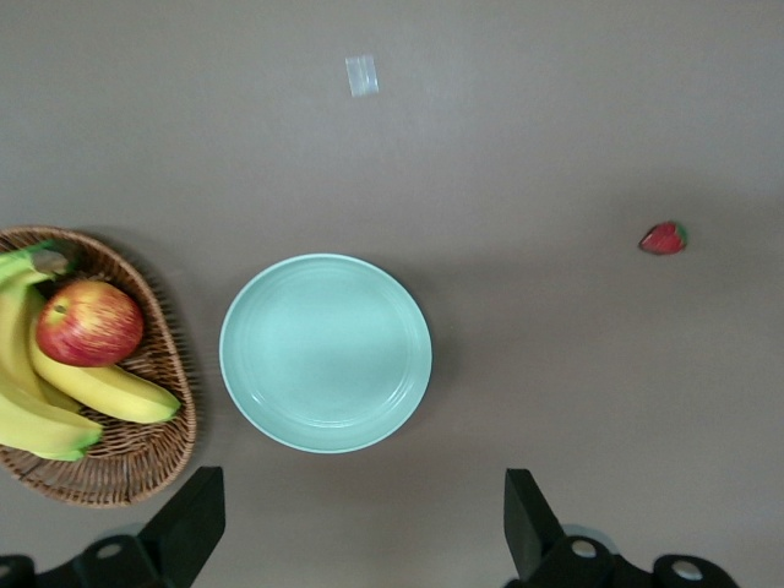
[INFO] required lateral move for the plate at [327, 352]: left
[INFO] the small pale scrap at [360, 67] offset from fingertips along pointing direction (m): 0.27
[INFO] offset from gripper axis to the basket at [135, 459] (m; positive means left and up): [+0.26, -0.13]
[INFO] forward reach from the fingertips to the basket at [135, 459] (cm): 31
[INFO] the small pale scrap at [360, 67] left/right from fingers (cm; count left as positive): +2
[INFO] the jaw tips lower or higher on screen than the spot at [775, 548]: higher
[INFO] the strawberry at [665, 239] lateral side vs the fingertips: right
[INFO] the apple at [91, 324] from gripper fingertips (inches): 13
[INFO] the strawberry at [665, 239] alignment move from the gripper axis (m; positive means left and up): [-0.26, +0.09]
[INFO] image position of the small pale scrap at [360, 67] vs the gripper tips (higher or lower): higher
